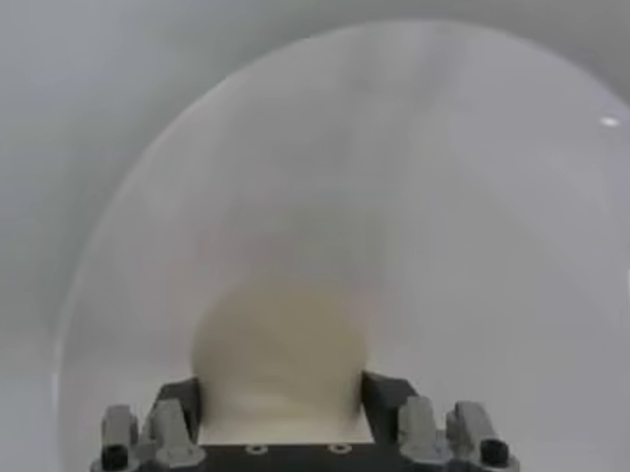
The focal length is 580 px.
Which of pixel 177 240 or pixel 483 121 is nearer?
pixel 177 240

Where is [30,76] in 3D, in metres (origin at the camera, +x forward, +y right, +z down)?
(0.230, -0.118, -0.066)

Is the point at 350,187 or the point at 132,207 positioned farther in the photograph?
the point at 350,187

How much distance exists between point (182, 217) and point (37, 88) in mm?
81

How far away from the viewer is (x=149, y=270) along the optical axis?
0.231 m

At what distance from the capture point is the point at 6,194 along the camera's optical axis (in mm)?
229

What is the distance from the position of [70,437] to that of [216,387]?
6.3 centimetres

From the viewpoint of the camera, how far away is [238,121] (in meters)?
0.232

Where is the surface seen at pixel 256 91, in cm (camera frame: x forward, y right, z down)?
(23.1, -2.4, -5.7)

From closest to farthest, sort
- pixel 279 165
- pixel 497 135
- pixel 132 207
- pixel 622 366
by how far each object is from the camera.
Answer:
pixel 132 207, pixel 279 165, pixel 497 135, pixel 622 366

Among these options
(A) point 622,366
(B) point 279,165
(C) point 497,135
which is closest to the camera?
(B) point 279,165

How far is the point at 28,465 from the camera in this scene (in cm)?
23.3

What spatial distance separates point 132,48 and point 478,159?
0.161 metres

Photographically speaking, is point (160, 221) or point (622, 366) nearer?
point (160, 221)

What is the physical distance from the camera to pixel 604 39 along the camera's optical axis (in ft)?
0.984

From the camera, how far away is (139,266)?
228 millimetres

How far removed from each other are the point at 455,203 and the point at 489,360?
7.8cm

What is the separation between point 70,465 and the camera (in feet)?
0.727

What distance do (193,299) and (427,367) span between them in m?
0.115

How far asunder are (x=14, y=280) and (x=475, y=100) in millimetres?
212

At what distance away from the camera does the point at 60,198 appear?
9.23 inches

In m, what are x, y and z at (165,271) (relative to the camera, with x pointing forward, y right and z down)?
(0.235, -0.062, 0.015)

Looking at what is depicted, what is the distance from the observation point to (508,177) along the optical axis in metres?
0.277
